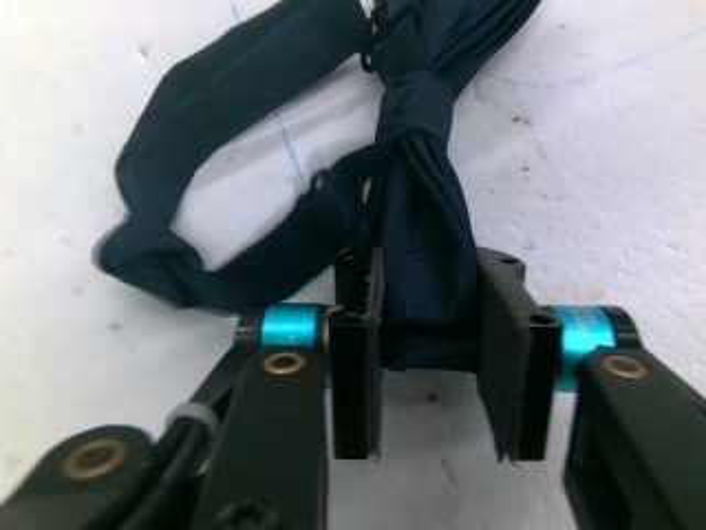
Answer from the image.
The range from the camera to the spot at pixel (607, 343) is 7 cm.
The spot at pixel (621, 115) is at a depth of 12 cm.
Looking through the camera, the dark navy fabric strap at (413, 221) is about 10 cm away.
